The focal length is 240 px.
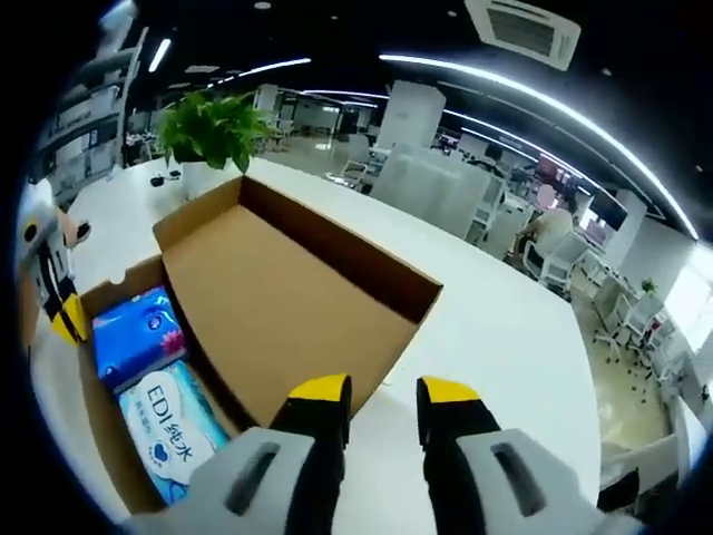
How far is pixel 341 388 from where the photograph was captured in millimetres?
93

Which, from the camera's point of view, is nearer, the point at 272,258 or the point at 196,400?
the point at 196,400

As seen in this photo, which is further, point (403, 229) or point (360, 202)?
point (360, 202)

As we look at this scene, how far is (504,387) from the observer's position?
0.982ft

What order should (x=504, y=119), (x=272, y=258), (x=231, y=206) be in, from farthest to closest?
(x=504, y=119) > (x=231, y=206) > (x=272, y=258)

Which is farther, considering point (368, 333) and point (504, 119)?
point (504, 119)

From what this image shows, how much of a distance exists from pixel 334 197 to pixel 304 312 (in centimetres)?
68.9

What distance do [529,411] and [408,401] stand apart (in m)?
0.213

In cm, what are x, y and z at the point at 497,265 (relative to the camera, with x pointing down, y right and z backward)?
(-1.9, 39.0, -68.7)

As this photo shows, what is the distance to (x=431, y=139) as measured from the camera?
182.11 inches

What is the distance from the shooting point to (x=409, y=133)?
178.37 inches

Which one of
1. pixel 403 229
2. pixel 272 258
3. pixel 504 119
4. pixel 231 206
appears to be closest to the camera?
pixel 272 258

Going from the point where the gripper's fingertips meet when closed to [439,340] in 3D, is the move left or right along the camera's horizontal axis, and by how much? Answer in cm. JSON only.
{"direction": "right", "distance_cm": 9.1}

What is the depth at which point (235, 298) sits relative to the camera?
0.614 ft

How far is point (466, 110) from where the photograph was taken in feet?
13.180

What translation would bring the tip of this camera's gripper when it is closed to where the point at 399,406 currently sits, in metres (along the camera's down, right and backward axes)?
(0.107, 0.016, -0.121)

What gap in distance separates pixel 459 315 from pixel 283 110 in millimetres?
6352

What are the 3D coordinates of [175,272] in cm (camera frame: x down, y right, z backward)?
(0.1, -22.5, -18.9)

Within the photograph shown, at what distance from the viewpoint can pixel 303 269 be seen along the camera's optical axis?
0.730 ft

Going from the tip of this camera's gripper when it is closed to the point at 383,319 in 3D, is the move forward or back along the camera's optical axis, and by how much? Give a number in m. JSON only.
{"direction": "forward", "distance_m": 0.067}

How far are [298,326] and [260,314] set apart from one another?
3.6 centimetres

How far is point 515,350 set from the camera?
0.377 m

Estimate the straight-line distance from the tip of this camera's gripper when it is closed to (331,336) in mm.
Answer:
70

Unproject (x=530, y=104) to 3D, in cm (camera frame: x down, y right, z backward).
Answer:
(-283.2, 260.6, -252.6)

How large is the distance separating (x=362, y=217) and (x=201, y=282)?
1.815 feet

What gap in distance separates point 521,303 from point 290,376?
1.932ft

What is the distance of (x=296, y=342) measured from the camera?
171 millimetres
